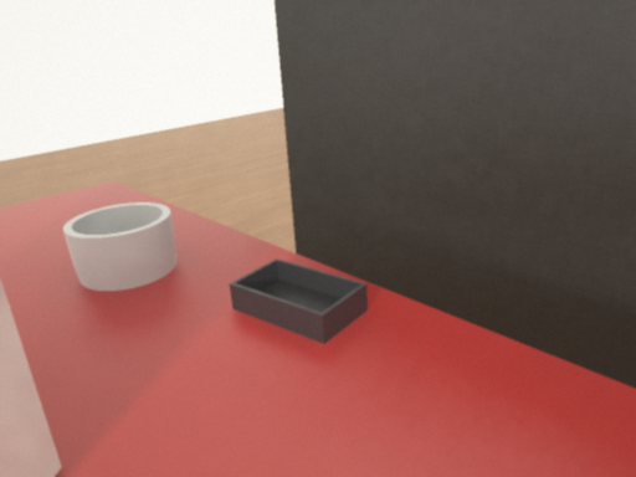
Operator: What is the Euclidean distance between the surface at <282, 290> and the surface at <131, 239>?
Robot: Roughly 4 in.
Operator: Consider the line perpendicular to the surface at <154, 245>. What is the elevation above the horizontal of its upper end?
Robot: Roughly 1°.
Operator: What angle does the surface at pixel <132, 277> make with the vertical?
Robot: Roughly 6°.
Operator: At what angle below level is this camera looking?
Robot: Roughly 22°.
